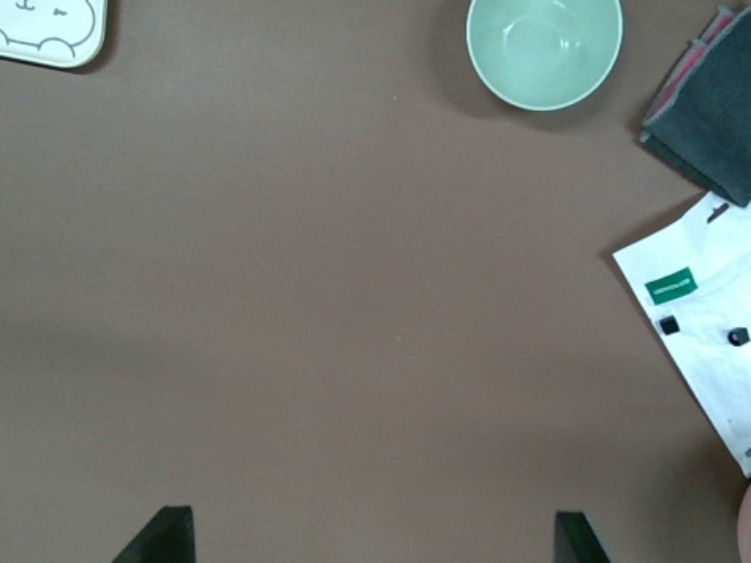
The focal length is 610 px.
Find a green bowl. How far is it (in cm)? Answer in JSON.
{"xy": [544, 30], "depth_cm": 51.0}
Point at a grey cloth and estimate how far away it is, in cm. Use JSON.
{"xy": [734, 111], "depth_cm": 51.8}
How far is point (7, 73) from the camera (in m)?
0.526
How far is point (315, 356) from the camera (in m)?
0.576
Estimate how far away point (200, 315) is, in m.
0.568
